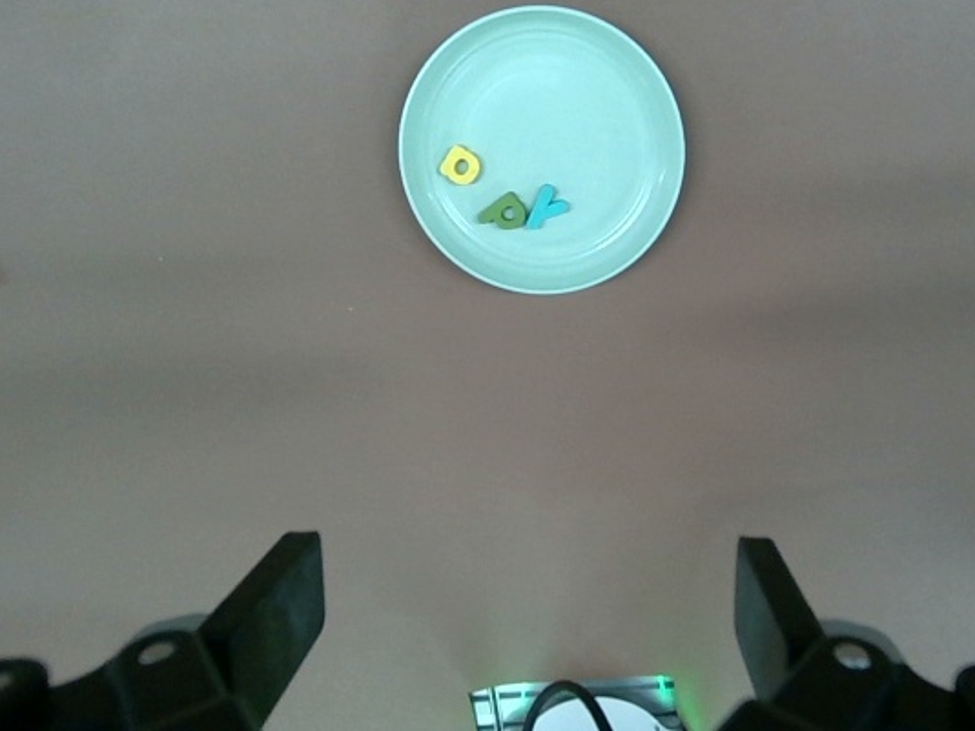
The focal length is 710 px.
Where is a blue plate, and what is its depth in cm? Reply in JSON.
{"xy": [551, 93], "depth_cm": 49.3}
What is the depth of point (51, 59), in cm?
49.0
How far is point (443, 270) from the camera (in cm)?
54.0
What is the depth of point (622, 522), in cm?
61.4
